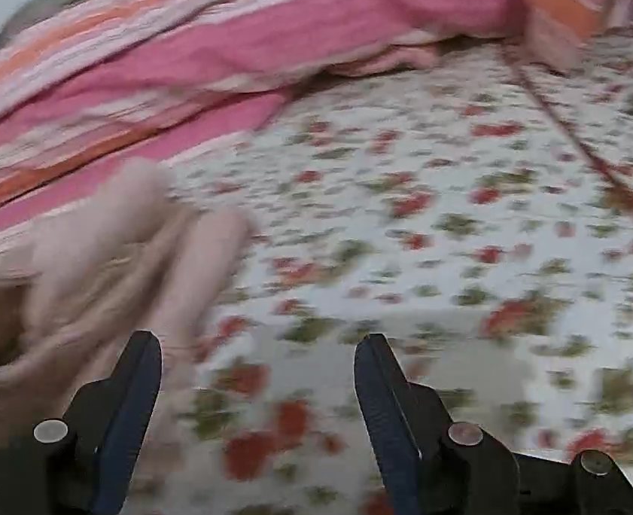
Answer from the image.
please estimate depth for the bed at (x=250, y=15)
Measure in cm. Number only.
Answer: 44.0
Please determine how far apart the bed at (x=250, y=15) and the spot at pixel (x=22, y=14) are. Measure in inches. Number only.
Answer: 16.5
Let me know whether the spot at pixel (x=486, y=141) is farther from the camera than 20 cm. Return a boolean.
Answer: true
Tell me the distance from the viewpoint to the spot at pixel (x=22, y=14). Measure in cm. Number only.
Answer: 54.3
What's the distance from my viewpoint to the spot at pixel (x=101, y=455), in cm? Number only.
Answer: 7.0
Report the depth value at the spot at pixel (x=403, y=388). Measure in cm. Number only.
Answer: 9.6
